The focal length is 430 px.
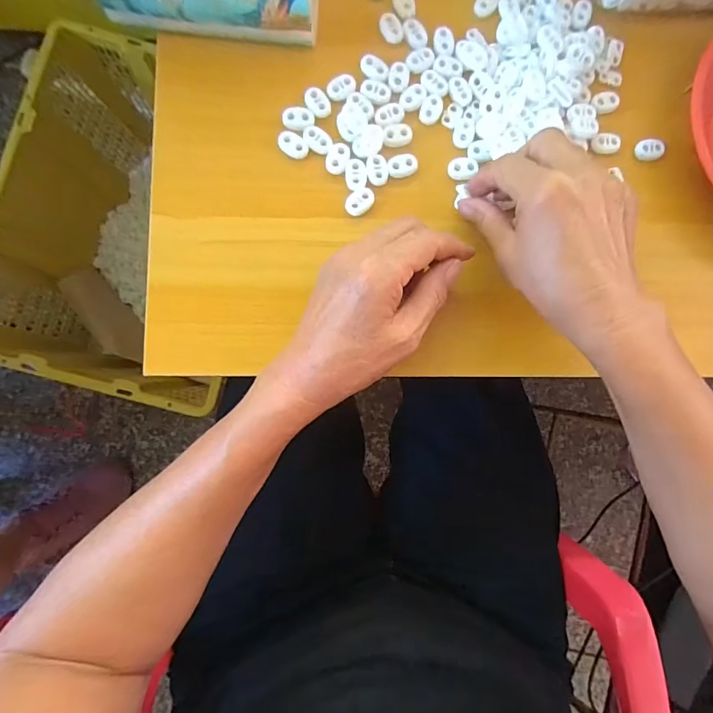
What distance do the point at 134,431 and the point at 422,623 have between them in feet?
2.151

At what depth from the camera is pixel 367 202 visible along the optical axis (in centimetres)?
31.5

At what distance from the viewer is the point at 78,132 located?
67.2 centimetres

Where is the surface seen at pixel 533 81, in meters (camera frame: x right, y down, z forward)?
(0.130, -0.200, 0.311)

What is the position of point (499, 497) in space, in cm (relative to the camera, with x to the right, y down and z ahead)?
(15.3, 14.8, 44.4)

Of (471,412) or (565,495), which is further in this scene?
(565,495)

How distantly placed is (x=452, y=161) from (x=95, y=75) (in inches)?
25.22

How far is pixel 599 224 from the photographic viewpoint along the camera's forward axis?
236 millimetres

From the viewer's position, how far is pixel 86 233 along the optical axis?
0.705 m

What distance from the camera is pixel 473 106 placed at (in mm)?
322

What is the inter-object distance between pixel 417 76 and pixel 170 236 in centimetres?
21.4

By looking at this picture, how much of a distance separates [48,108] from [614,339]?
29.61 inches

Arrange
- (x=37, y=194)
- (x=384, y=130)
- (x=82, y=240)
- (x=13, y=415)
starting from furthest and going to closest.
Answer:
(x=13, y=415) → (x=82, y=240) → (x=37, y=194) → (x=384, y=130)

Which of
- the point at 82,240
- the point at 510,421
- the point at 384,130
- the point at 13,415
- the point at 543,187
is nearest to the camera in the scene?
the point at 543,187

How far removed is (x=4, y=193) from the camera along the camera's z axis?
601 mm

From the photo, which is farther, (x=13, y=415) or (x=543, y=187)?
(x=13, y=415)

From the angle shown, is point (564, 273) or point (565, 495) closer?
point (564, 273)

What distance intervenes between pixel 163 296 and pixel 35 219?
474 mm

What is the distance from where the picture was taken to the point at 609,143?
32.0cm

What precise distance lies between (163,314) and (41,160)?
1.610 ft

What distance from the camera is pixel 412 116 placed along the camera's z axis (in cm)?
32.1

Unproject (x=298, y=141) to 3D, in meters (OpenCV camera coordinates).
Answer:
(-0.040, -0.153, 0.317)

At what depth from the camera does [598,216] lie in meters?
0.236
